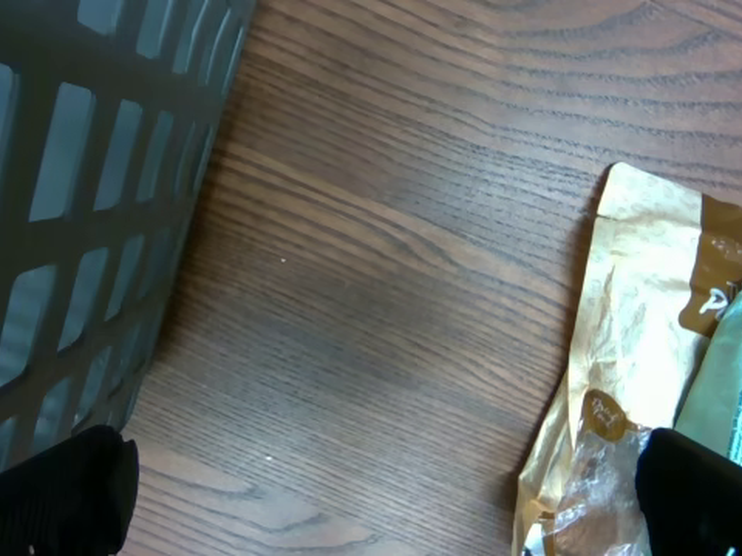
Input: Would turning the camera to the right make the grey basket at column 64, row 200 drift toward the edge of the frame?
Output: yes
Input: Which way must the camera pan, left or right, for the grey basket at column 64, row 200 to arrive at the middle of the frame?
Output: left
